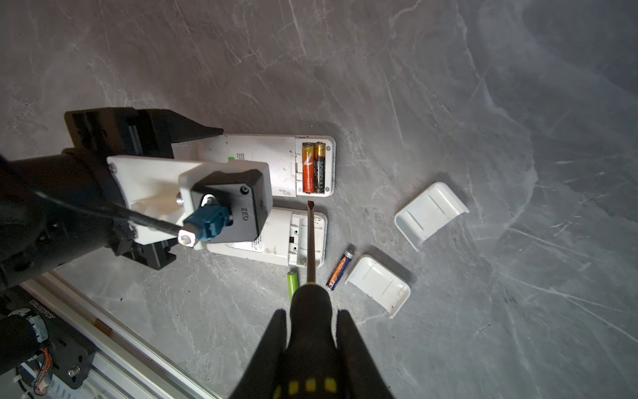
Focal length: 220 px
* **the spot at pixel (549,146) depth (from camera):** 18.9 cm
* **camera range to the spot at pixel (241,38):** 23.2 cm
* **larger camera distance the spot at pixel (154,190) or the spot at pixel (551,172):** the spot at pixel (551,172)
